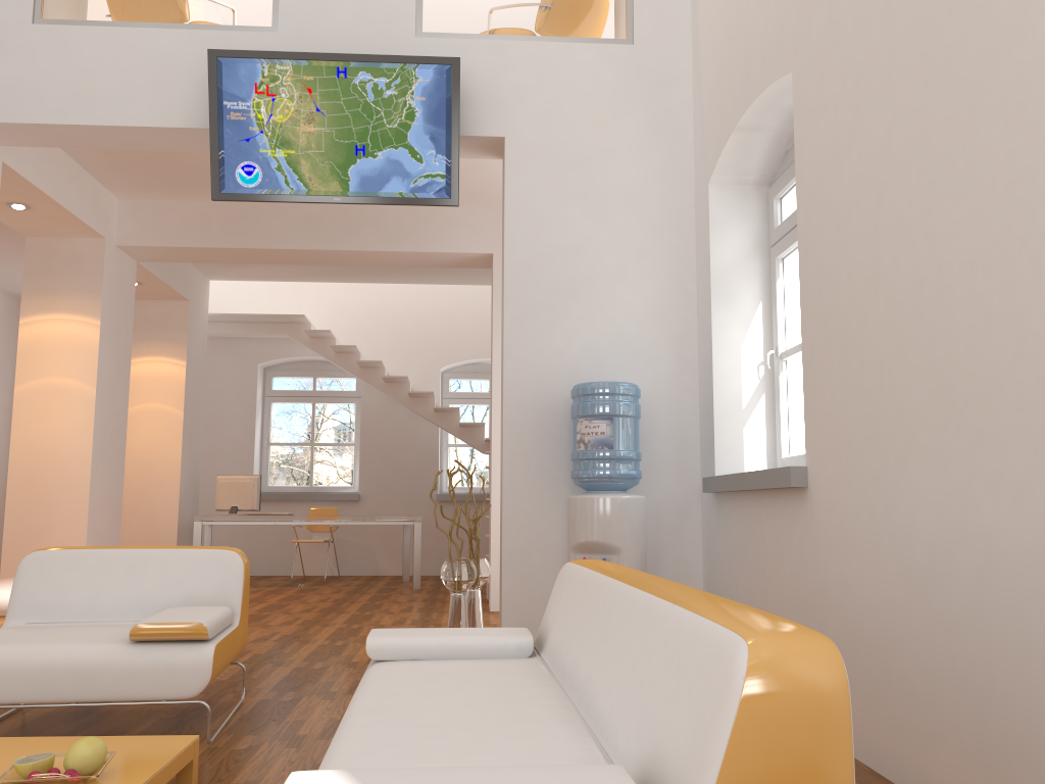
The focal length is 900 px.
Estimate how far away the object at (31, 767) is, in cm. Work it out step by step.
Edge pixels: (14, 770), (54, 758)
Physical span ~ 10.4 cm
Span in the image = sqrt((54 - 14)**2 + (770 - 758)**2) = 42 px
Depth = focal length * physical span / span in the image = 900 * 10.4 / 42 = 222.9 cm
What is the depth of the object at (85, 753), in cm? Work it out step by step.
Edge pixels: (63, 761), (106, 760)
Physical span ~ 10.8 cm
Span in the image = sqrt((106 - 63)**2 + (761 - 760)**2) = 43 px
Depth = focal length * physical span / span in the image = 900 * 10.8 / 43 = 226.0 cm
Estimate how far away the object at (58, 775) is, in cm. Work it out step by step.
Edge pixels: (29, 773), (83, 776)
Physical span ~ 12.9 cm
Span in the image = sqrt((83 - 29)**2 + (776 - 773)**2) = 54 px
Depth = focal length * physical span / span in the image = 900 * 12.9 / 54 = 215.0 cm
